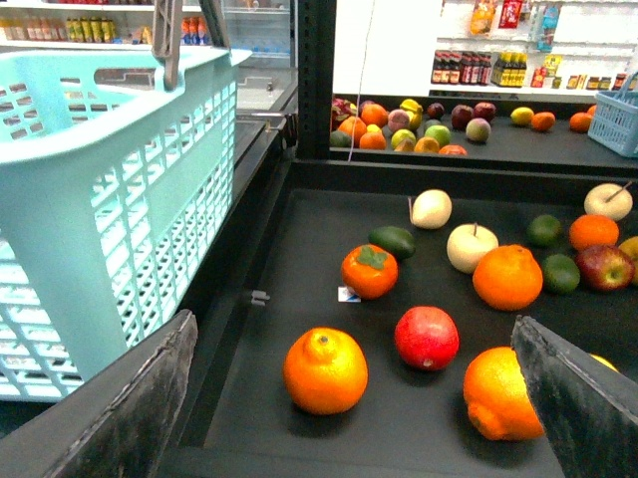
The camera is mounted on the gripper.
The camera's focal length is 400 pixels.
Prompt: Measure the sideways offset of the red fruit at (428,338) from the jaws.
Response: That's 12.7 centimeters right.

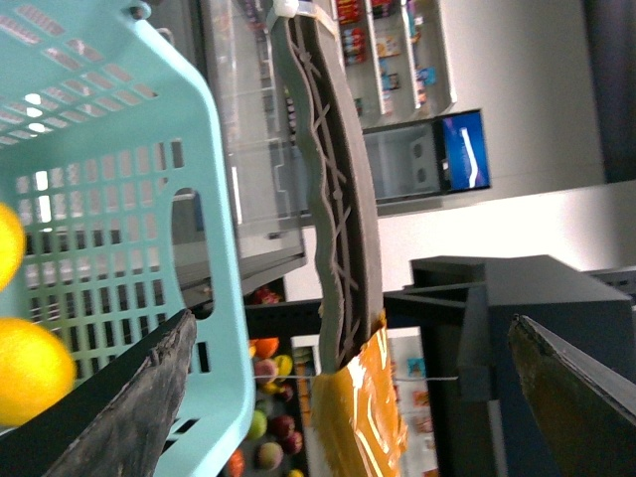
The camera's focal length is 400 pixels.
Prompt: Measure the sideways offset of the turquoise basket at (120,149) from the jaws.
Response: That's 17.4 centimeters left.

